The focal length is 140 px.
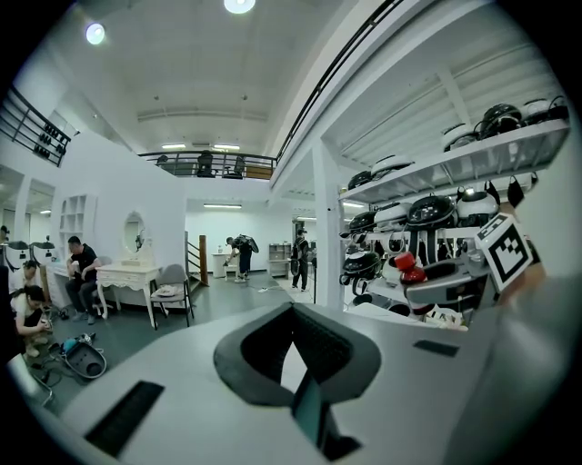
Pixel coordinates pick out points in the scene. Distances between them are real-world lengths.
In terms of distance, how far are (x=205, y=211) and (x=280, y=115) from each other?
162.22 inches

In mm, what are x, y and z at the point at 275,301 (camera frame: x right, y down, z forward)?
(-276, 1321, 2488)

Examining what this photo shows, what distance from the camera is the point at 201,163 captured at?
133.19 inches

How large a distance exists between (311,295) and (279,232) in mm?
2839

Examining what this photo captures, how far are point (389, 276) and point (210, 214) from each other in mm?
4957

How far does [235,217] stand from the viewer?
4.591 m

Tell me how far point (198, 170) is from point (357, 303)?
477.8 cm

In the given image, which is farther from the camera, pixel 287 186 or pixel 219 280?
pixel 219 280

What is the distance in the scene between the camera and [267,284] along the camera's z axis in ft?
11.506

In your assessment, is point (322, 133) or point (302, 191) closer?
point (322, 133)

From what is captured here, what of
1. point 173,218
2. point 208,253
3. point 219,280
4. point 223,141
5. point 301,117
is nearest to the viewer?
point 173,218

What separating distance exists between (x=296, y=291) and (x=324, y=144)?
295.4 cm

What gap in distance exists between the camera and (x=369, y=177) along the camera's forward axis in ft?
3.576

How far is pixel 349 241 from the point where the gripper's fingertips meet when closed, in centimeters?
133.2

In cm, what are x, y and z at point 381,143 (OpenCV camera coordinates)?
(144.8, -143.3, 172.0)

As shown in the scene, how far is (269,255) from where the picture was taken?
4.927 m

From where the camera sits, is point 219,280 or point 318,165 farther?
point 219,280

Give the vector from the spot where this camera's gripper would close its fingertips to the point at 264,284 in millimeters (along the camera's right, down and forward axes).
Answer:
(-703, 1308, 3395)

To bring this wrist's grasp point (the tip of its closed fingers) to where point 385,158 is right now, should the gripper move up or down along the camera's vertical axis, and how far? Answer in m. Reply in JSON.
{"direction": "up", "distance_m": 0.665}

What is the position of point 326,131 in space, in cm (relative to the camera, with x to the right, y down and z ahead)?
(41.3, -119.2, 135.1)

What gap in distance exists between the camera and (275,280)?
3.980 metres

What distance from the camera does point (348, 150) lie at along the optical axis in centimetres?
200.5

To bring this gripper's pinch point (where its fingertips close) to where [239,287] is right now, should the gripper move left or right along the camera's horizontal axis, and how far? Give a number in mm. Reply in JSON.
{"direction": "left", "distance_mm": 1280}

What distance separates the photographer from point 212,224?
4280mm

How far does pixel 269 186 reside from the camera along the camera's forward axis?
387.1cm

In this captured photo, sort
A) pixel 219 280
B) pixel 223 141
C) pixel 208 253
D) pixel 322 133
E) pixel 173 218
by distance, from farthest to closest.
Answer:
pixel 223 141
pixel 208 253
pixel 219 280
pixel 173 218
pixel 322 133

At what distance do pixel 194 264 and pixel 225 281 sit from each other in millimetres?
982
